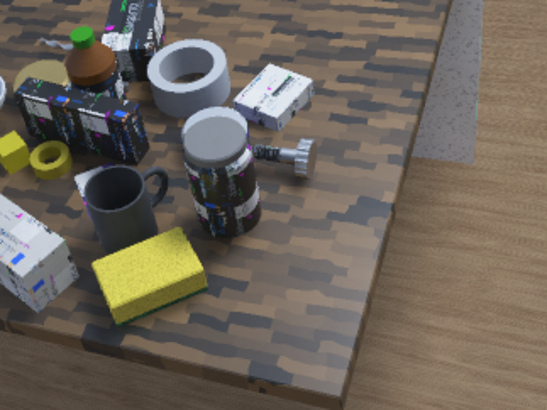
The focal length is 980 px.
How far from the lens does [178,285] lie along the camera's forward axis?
3.619 feet

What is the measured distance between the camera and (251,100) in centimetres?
129.3

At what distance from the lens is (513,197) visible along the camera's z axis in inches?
80.88

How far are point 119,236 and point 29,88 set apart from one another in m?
0.271

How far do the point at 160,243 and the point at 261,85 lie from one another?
11.51 inches

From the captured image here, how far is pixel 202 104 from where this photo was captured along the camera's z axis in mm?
1309

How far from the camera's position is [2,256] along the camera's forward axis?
3.612ft

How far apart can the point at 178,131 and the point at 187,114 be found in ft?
0.090

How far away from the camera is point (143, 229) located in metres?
1.153

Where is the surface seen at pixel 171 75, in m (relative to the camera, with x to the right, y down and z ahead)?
(-0.141, -0.181, 1.369)

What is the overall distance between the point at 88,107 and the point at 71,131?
2.32 inches

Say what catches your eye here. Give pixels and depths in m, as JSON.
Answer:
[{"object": "box", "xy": [273, 97], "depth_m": 1.293}, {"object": "jar", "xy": [222, 177], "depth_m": 1.092}]

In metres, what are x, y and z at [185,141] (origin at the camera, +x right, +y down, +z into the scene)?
(-0.098, -0.071, 1.099)

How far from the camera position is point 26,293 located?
43.74 inches

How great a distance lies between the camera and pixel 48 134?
4.294ft
